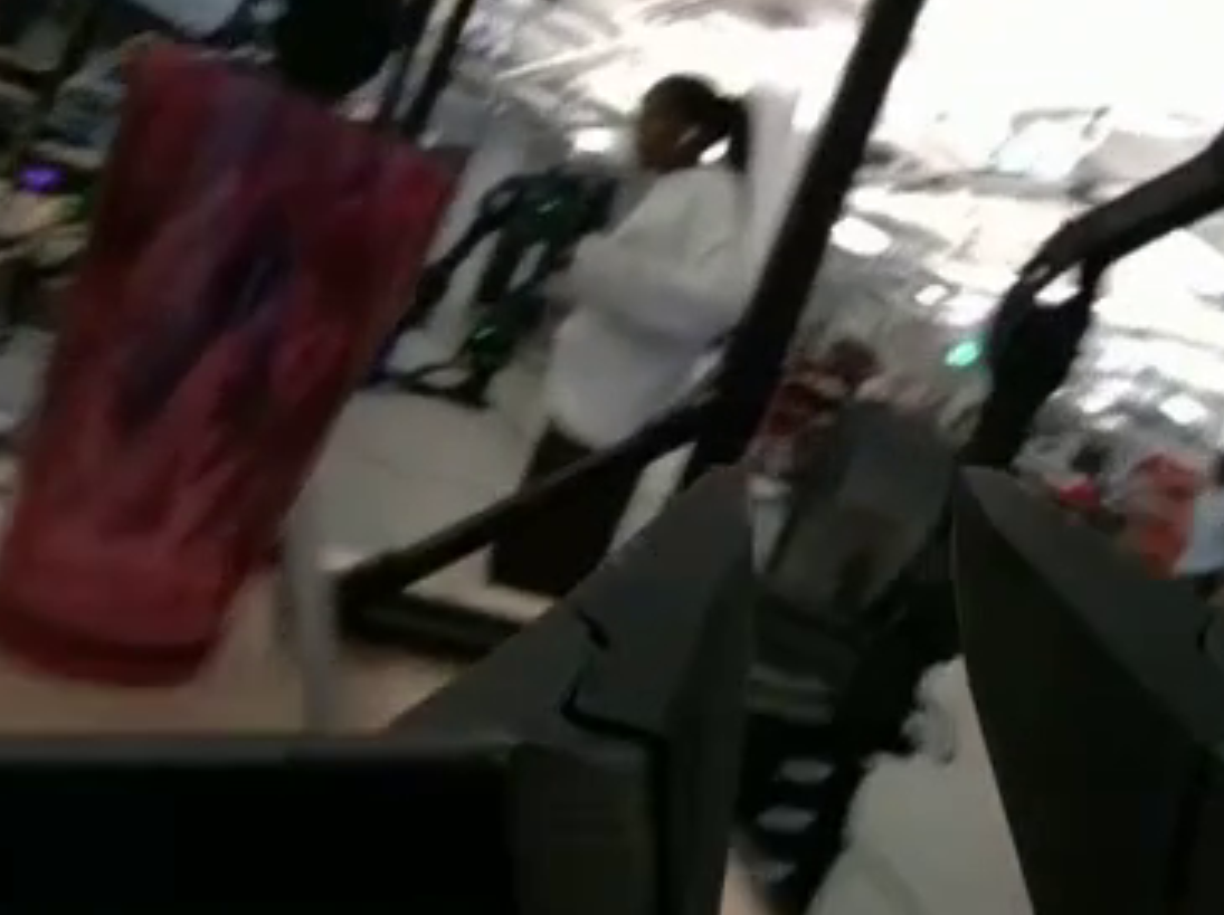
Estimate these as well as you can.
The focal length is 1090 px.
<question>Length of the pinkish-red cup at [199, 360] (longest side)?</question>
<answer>approximately 15.7 centimetres</answer>
